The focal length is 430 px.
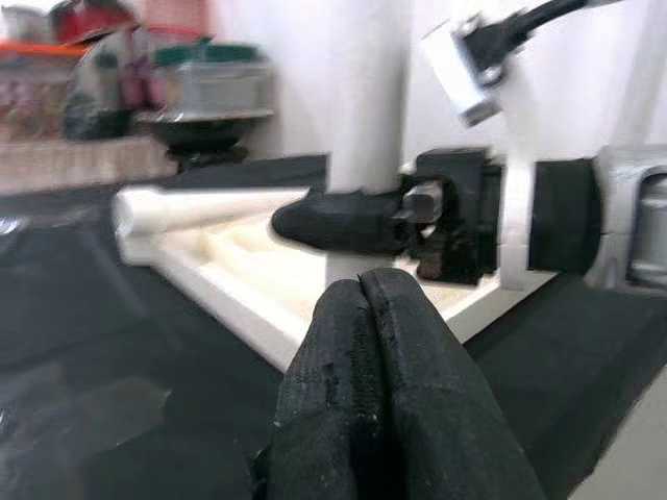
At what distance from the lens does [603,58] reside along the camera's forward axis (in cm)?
64.2

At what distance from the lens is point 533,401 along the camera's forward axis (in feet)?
0.92

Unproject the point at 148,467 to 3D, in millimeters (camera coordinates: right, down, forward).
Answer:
(-101, 116, 223)

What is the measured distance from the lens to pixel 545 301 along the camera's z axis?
410 mm

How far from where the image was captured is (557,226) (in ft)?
0.51

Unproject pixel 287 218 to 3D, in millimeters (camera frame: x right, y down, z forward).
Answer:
(-23, -14, 191)

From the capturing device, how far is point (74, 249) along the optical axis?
489mm

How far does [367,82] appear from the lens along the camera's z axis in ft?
0.55

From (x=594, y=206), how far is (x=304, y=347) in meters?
0.13

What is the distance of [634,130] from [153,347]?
0.71m

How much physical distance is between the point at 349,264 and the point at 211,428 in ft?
0.46

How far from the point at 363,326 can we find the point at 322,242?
0.375ft

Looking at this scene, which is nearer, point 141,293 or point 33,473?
point 33,473

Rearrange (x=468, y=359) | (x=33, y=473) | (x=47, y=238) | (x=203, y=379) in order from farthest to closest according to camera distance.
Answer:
1. (x=47, y=238)
2. (x=203, y=379)
3. (x=33, y=473)
4. (x=468, y=359)

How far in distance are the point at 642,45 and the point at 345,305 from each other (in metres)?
0.75

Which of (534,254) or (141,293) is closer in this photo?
(534,254)

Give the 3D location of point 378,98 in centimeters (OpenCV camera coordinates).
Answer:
(1.6, -6.0, 16.9)

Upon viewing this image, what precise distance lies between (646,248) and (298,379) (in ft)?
0.46

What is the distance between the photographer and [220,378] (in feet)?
0.95

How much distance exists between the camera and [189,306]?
0.38 meters

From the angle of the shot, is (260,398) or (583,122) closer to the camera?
(260,398)

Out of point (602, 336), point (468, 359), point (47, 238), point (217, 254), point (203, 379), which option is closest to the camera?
point (468, 359)

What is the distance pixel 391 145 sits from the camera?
178mm
